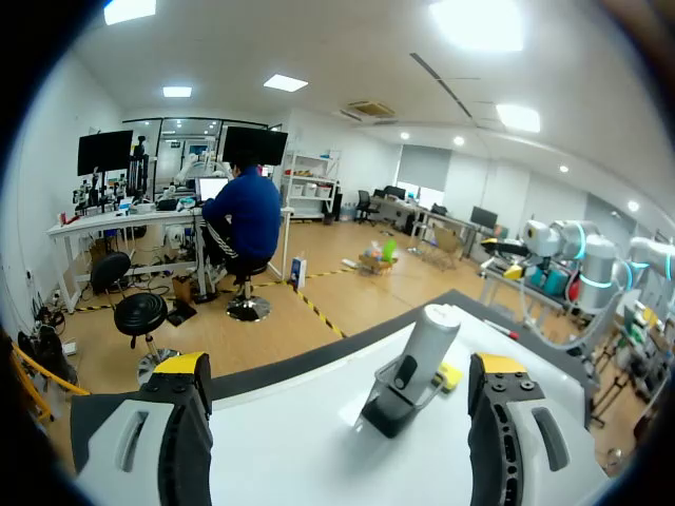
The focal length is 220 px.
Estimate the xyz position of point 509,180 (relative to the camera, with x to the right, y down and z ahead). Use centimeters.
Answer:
(363.9, -175.5, 364.1)

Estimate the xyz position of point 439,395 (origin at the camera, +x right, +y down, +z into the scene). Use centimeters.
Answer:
(17.5, 24.6, 32.7)

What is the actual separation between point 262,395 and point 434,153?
6.003 m

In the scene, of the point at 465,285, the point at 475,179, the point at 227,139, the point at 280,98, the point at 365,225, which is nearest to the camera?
the point at 227,139

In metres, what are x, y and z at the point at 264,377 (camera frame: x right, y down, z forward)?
(-0.130, 0.193, 0.316)

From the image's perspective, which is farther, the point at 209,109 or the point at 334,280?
the point at 209,109

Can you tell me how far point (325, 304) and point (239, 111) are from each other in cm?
516.7

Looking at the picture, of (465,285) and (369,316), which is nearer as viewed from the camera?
(369,316)

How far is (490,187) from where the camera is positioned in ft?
13.174

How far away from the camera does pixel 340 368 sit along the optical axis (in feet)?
1.217

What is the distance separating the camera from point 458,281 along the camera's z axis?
3113mm

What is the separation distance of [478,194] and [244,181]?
4902 millimetres

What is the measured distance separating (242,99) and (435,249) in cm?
523.8

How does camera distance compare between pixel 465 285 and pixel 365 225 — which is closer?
pixel 465 285

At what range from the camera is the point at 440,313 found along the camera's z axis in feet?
0.709

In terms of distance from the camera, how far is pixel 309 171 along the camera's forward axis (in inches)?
183.90

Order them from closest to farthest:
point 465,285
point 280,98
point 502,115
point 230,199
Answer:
point 230,199 → point 502,115 → point 465,285 → point 280,98

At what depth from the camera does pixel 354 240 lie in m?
4.121

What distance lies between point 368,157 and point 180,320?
5484 mm

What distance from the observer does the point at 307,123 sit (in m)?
4.215

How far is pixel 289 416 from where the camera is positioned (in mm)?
257

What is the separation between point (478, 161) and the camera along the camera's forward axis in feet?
13.471

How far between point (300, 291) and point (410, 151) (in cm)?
516.6
